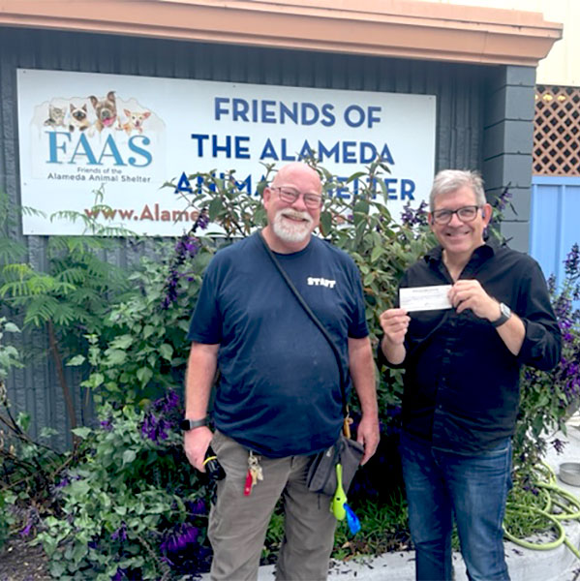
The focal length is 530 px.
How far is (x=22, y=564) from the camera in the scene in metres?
2.84

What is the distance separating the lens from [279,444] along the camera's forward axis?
6.35 ft

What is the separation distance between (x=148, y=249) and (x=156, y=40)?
63.5 inches

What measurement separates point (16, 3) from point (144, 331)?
8.57ft

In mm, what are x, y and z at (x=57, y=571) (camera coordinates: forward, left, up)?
(2537, 1111, -1345)

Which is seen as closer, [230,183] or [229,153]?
[230,183]

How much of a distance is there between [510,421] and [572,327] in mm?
1462

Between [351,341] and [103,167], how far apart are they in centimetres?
279

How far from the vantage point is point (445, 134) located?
15.5ft

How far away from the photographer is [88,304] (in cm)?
372

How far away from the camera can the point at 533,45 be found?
442 cm

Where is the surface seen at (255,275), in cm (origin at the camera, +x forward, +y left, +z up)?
(199, 13, 6)

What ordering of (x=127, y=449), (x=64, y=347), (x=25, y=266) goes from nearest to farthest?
(x=127, y=449) → (x=25, y=266) → (x=64, y=347)

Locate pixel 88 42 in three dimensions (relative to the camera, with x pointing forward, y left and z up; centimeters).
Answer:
(401, 152, 188)

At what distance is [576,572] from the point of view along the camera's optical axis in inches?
120

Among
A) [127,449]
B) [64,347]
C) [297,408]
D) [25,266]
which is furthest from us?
[64,347]

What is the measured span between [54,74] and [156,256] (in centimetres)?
153

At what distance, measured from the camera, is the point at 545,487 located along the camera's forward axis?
3.44 metres

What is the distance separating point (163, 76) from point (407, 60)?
6.76 ft

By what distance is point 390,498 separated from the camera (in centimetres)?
325

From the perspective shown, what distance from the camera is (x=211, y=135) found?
4230 mm

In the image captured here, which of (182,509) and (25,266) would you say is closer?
(182,509)
